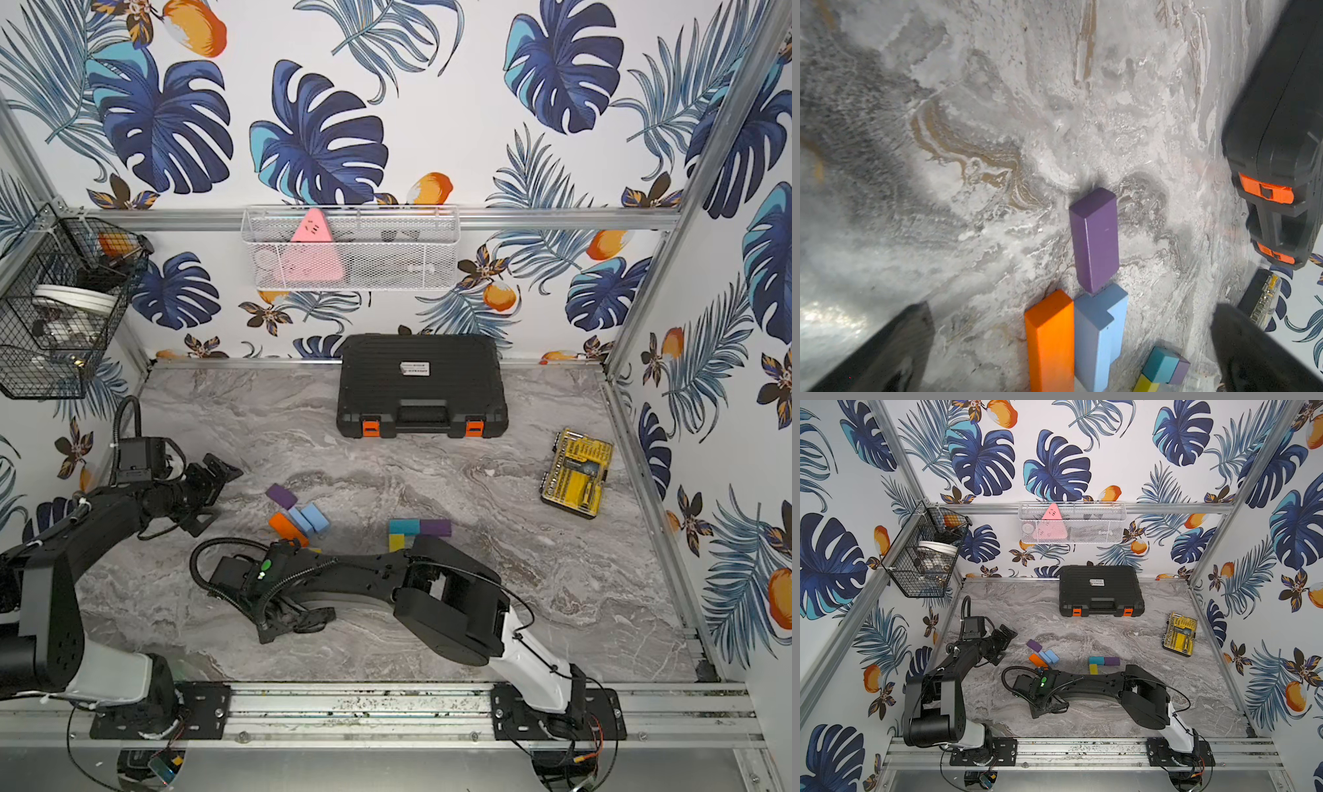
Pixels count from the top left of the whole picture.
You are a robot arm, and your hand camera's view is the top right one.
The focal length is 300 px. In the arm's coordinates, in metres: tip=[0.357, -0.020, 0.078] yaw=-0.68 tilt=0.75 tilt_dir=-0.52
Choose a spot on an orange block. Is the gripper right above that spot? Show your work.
Orange block: at (1051, 358)
Going straight down, the gripper lands at: (976, 229)
Gap right in the picture ≈ 0.031 m
Gap up in the picture ≈ -0.094 m
Picture right, in the arm's axes = (cos(yaw), sin(yaw)) = (cos(-0.68), sin(-0.68)) = (0.778, -0.629)
Picture up, in the arm's axes = (-sin(yaw), cos(yaw)) = (0.629, 0.778)
Move = gap right × picture right + gap up × picture up = 0.031 × (0.778, -0.629) + (-0.094) × (0.629, 0.778) = (-0.035, -0.093) m
Goal = tip + move = (0.357, -0.020) + (-0.035, -0.093) = (0.322, -0.113) m
Distance to move = √((-0.035)² + (-0.093)²) = 0.099 m
Lined up (within 0.02 m)? 0.099 ≥ 0.02, so no
